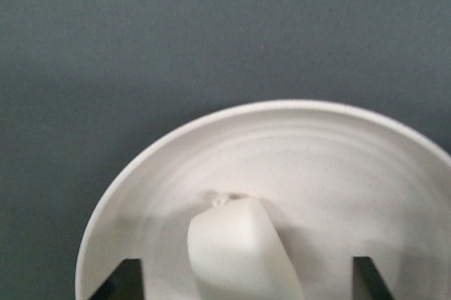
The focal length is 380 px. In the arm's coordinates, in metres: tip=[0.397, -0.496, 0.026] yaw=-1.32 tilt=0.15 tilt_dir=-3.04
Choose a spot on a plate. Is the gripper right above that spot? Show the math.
Plate: pixel (428, 194)
Going straight down, the gripper lands at: (249, 285)
Offset right in the image ≈ 0.083 m
Offset up in the image ≈ 0.030 m
Image right, in the arm's axes = (cos(yaw), sin(yaw)) = (cos(-1.32), sin(-1.32)) = (0.248, -0.969)
Image up, in the arm's axes = (-sin(yaw), cos(yaw)) = (0.969, 0.248)
Move = offset right × image right + offset up × image up = 0.083 × (0.248, -0.969) + 0.030 × (0.969, 0.248) = (0.050, -0.073) m
Goal = tip + move = (0.397, -0.496) + (0.050, -0.073) = (0.447, -0.569) m
Distance to move = √(0.050² + (-0.073)²) = 0.088 m
Lined up (within 0.02 m)? 0.088 ≥ 0.02, so no
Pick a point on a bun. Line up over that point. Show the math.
Bun: pixel (245, 272)
Going straight down, the gripper lands at: (249, 285)
Offset right in the image ≈ 0.000 m
Offset up in the image ≈ 0.011 m
Image right, in the arm's axes = (cos(yaw), sin(yaw)) = (cos(-1.32), sin(-1.32)) = (0.248, -0.969)
Image up, in the arm's axes = (-sin(yaw), cos(yaw)) = (0.969, 0.248)
Move = offset right × image right + offset up × image up = 0.000 × (0.248, -0.969) + 0.011 × (0.969, 0.248) = (0.011, 0.003) m
Goal = tip + move = (0.397, -0.496) + (0.011, 0.003) = (0.408, -0.493) m
Distance to move = √(0.011² + 0.003²) = 0.011 m
Lined up to begin with (within 0.02 m)? 0.011 < 0.02, so yes
